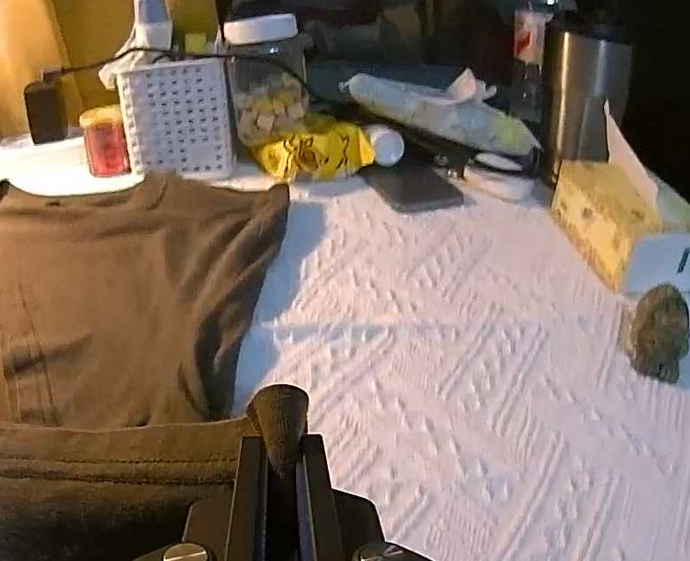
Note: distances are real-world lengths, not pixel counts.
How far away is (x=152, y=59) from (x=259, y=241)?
221 millimetres

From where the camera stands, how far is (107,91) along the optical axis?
0.527 meters

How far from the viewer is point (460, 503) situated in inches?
8.50

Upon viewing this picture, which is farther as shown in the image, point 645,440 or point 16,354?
point 16,354

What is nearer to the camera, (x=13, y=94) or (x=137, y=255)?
(x=137, y=255)

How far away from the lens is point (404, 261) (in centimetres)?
37.2

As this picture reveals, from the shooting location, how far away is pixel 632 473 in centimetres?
22.5

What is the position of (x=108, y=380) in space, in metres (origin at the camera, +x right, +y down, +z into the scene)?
(-0.122, 0.052, 0.259)

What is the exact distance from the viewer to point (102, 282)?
1.093ft

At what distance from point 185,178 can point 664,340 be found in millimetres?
384

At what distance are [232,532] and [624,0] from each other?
96.0cm

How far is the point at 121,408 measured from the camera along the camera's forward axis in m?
0.243

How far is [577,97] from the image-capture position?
0.428 metres

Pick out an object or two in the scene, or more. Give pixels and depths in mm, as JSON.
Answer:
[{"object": "small dark figurine", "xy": [662, 331], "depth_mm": 265}, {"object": "tissue box", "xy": [626, 227], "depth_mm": 328}, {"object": "dark brown T-shirt", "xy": [72, 278], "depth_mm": 337}]

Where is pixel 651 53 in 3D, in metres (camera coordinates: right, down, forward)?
(0.516, -0.374, 0.737)

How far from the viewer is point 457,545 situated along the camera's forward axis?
0.199m

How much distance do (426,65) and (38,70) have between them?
55.3 cm

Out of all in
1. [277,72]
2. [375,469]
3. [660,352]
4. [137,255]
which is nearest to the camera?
[375,469]
